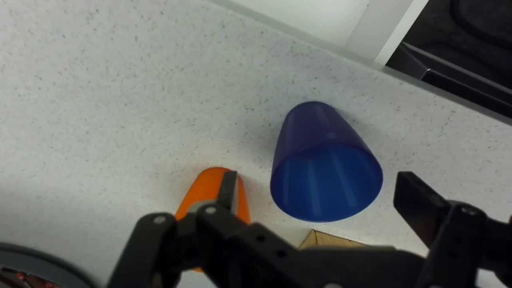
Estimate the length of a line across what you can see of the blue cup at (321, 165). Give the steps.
Real size ≈ 7.4 cm
Edge pixels: (278, 206), (356, 133)
Apparent size = √((356 − 278)² + (206 − 133)²) = 107 px
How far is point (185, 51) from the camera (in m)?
0.225
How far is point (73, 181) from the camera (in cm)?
31.4
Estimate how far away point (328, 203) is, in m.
0.225
